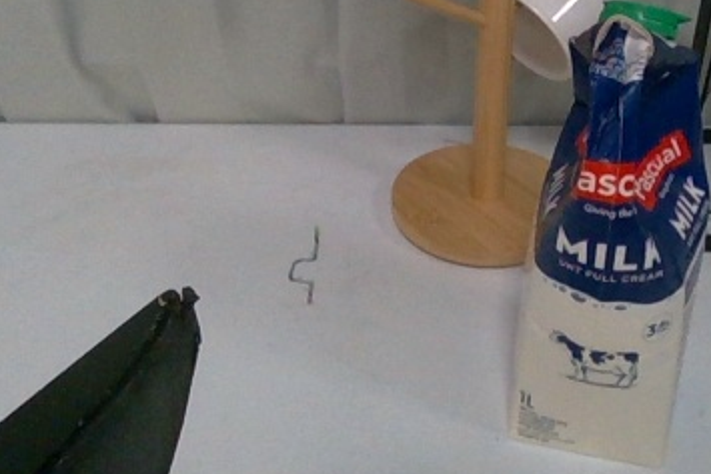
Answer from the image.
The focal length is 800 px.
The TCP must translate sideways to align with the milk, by 5.8 centimeters to the right.
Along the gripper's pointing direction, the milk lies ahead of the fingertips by 16.1 centimeters.
